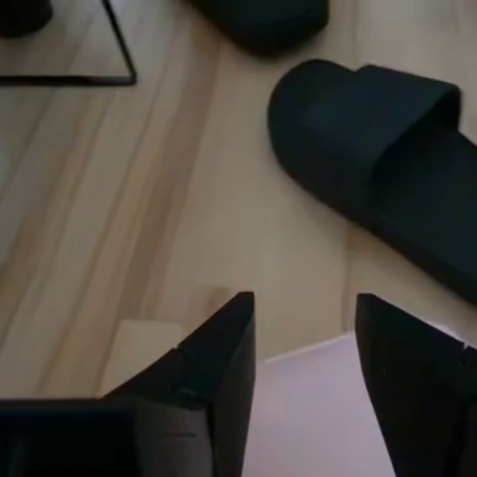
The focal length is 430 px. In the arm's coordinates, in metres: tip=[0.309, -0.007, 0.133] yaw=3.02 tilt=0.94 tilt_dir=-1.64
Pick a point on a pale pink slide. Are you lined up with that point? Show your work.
Pale pink slide: at (317, 399)
Where the gripper would land if lowered vertically: (308, 418)
Offset right in the image ~ 0.005 m
Offset up in the image ~ 0.010 m
Image right, in the arm's axes = (cos(yaw), sin(yaw)) = (cos(3.02), sin(3.02)) = (-0.993, 0.121)
Image up, in the arm's axes = (-sin(yaw), cos(yaw)) = (-0.121, -0.993)
Move = offset right * image right + offset up * image up = 0.005 * (-0.993, 0.121) + 0.010 * (-0.121, -0.993) = (-0.006, -0.009) m
Target = tip + move = (0.309, -0.007) + (-0.006, -0.009) = (0.303, -0.016) m
Distance to move = sqrt((-0.006)**2 + (-0.009)**2) = 0.011 m
Lined up (within 0.02 m)? 0.011 < 0.02, so yes
